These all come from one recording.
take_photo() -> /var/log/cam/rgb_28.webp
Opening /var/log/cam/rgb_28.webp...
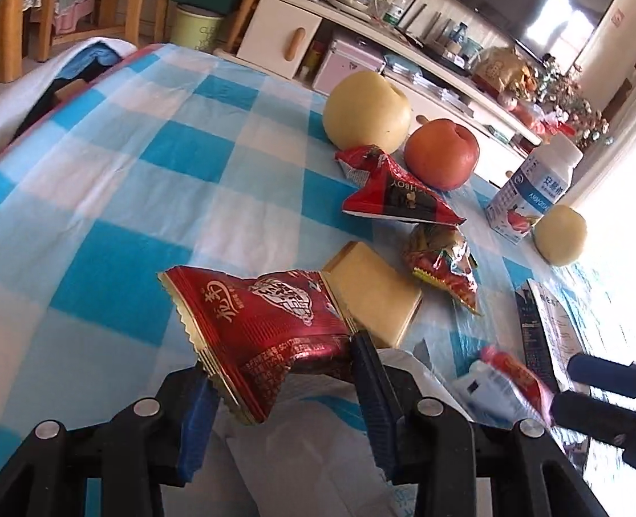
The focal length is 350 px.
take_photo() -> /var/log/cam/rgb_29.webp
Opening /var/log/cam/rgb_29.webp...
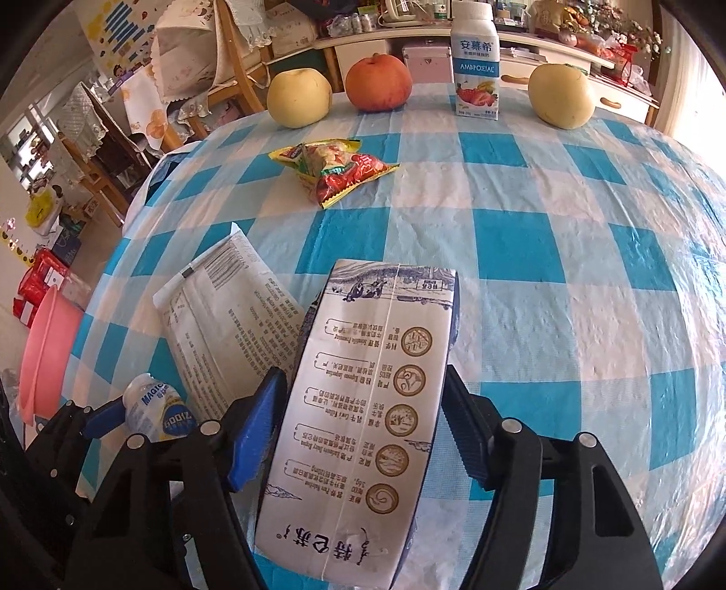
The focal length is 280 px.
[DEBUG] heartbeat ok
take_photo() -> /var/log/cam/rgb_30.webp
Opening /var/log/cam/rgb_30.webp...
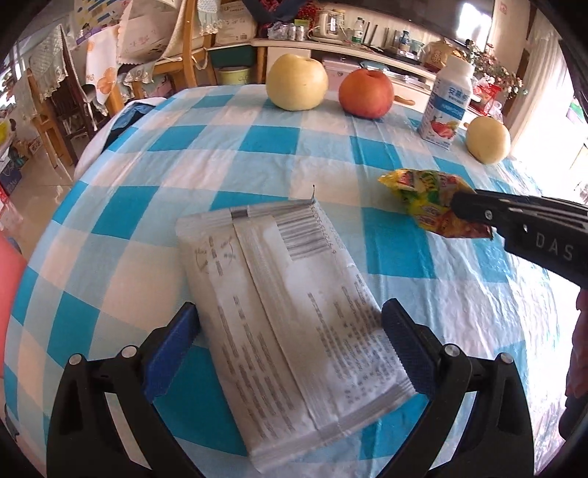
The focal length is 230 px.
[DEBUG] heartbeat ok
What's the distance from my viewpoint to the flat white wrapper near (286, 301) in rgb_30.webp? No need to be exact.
4 in
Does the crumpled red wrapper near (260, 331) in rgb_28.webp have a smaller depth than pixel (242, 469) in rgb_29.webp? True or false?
false
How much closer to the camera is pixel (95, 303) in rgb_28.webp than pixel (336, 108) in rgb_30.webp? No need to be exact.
6 in
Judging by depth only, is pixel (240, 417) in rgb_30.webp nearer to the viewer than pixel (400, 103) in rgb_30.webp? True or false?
true
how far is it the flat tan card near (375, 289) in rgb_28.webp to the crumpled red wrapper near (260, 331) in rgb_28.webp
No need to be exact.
4 in
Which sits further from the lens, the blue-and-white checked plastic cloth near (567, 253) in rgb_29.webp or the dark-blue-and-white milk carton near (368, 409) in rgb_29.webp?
the blue-and-white checked plastic cloth
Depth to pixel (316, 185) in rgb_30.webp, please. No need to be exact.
7 in
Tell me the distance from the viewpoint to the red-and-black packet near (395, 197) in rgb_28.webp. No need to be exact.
9 in
